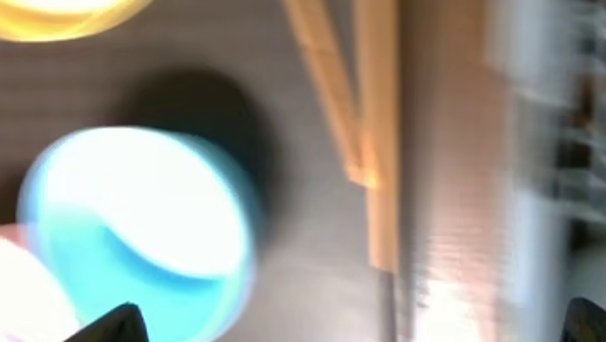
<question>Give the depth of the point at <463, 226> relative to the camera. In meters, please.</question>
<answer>It's 0.281 m away.</answer>
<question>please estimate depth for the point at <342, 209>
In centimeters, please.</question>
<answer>29.5 cm, roughly.</answer>
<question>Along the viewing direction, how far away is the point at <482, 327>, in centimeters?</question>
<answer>Its depth is about 29.2 cm.</answer>
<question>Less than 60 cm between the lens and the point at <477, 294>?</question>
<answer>yes</answer>
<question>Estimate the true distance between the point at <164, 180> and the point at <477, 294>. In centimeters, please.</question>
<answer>Looks like 18.4 cm.</answer>
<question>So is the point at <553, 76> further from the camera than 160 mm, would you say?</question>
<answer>yes</answer>
